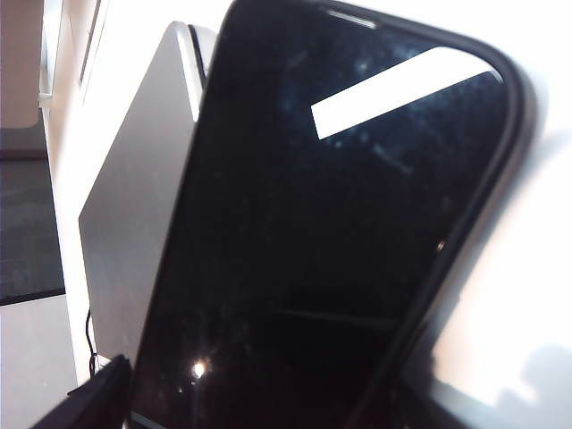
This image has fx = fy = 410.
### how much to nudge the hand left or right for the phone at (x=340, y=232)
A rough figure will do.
Just about 2 centimeters to the right.

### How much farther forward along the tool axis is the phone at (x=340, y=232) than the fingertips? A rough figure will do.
Roughly 1 centimeter.

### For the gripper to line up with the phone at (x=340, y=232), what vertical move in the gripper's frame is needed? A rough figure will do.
Looks like 3 centimeters up.

